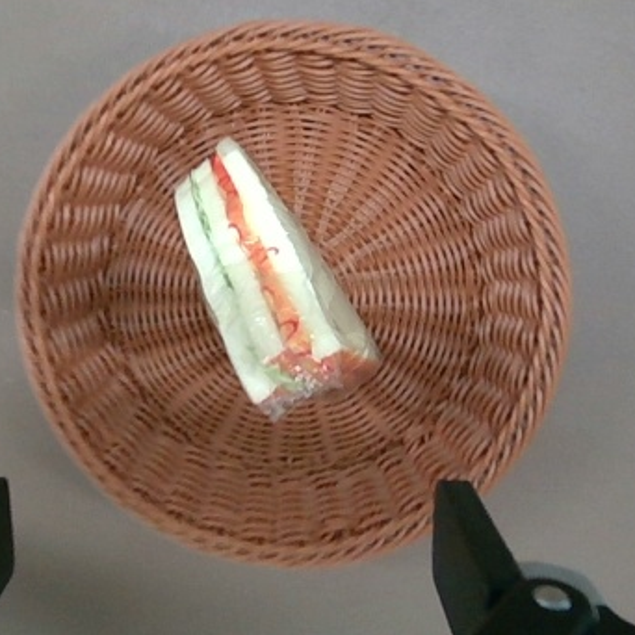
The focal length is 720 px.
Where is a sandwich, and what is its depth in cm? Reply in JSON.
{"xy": [296, 335], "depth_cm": 31.6}
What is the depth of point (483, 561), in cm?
11.5
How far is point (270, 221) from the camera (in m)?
0.350
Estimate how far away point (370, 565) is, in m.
0.453
